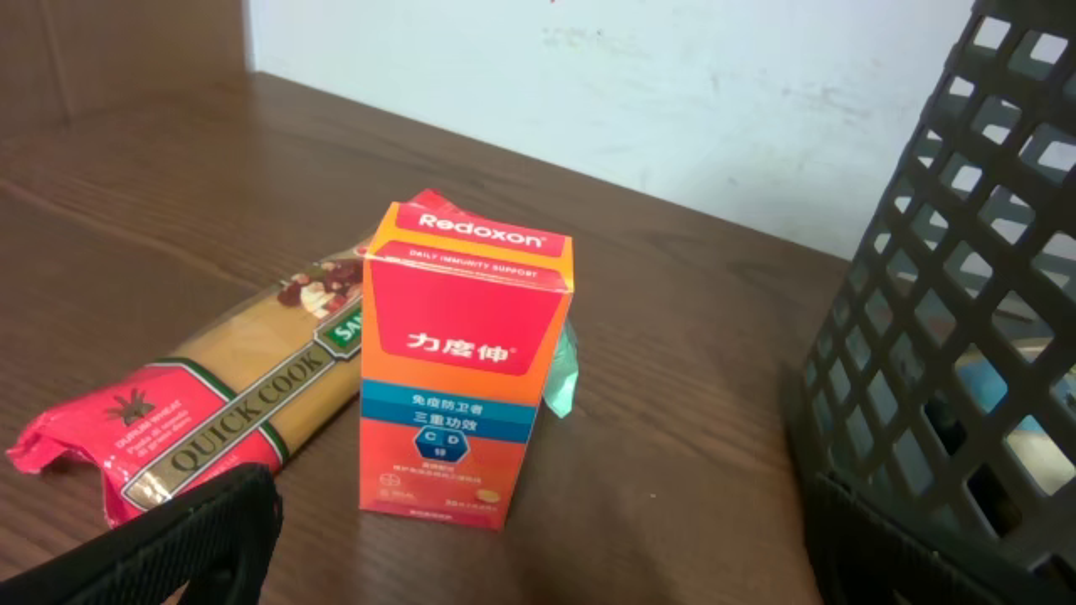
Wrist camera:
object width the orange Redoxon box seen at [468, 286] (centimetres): 7
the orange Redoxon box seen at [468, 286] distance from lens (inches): 7
